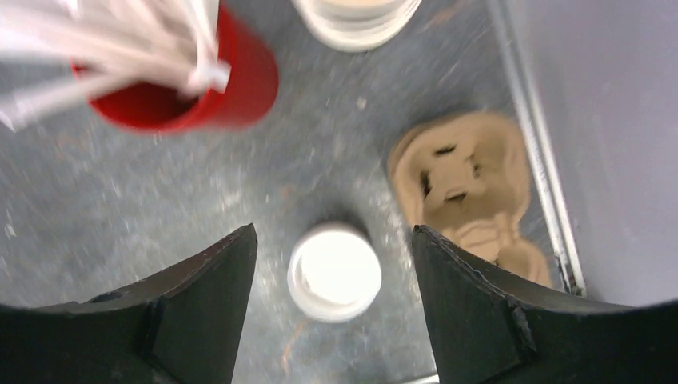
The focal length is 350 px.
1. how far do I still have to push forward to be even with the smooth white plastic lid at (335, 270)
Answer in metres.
0.078m.
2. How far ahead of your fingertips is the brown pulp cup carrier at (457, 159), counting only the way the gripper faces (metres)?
0.147m.
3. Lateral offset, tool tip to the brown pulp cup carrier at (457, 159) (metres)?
Right: 0.114m.
